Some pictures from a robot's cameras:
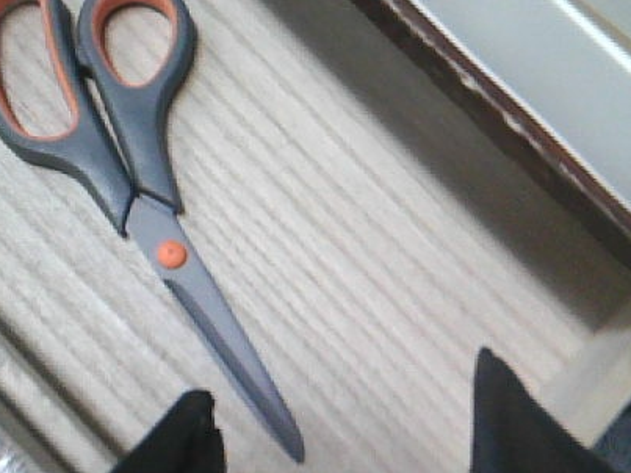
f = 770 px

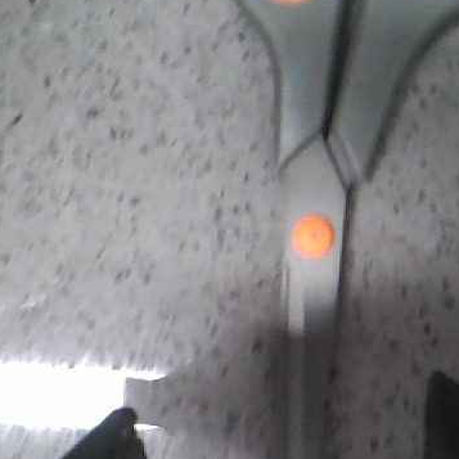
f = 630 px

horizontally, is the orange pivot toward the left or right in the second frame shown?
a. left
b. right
b
